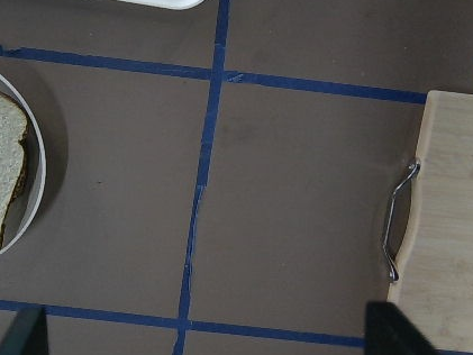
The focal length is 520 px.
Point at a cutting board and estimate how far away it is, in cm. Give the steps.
Position in the image: (457, 290)
Edge pixels: (455, 93), (455, 349)
Size in pixels = 349 - 93 = 256 px
Actual size ≈ 23.7 cm
Distance = focal length * actual size / size in pixels = 520 * 23.7 / 256 = 48.1 cm
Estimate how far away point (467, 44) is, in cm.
45.5
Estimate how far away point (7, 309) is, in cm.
49.1
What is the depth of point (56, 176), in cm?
47.2
